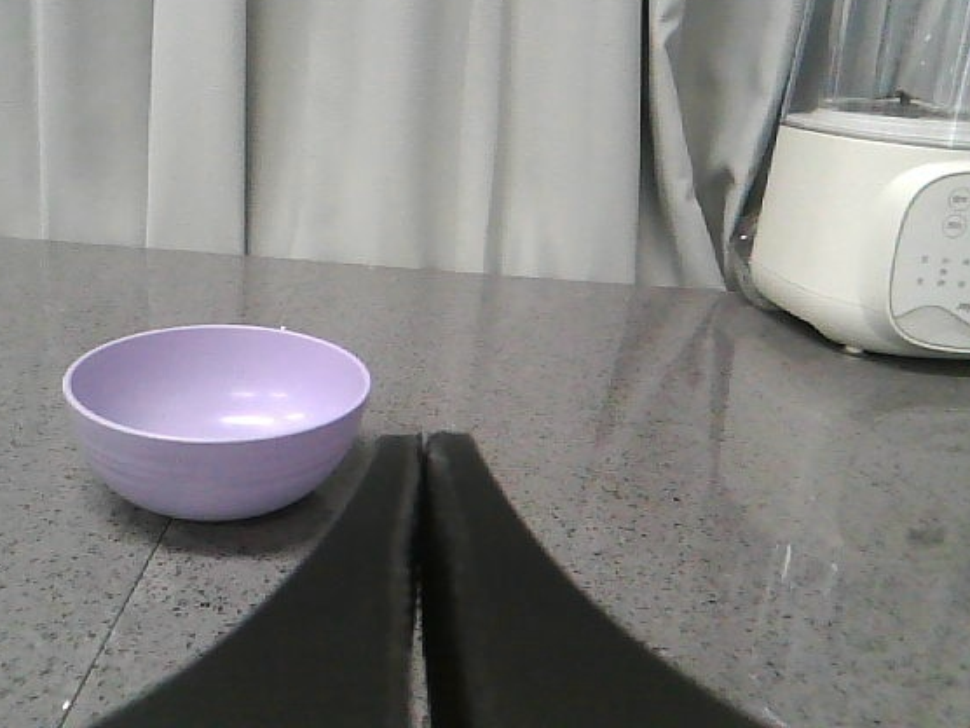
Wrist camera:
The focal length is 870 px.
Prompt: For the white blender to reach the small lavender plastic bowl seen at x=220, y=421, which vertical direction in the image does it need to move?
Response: down

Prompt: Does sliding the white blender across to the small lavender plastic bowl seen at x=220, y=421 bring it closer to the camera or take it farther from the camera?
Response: closer

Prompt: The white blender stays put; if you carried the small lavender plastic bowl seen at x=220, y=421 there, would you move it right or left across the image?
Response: right

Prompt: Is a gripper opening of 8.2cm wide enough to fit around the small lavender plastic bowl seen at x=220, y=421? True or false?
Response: false

